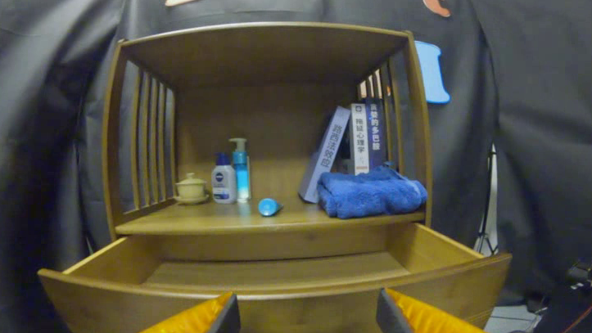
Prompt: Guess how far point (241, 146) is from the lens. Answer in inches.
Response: Approximately 26.9 in.

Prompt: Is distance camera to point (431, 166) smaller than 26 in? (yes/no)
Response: yes

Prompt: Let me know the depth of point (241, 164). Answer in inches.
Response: About 25.9 in.

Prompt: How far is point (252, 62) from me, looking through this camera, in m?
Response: I'd say 0.567 m.

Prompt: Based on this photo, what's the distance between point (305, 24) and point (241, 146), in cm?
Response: I'd say 39.1 cm.

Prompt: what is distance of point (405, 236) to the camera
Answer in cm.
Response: I'd say 43.6 cm.

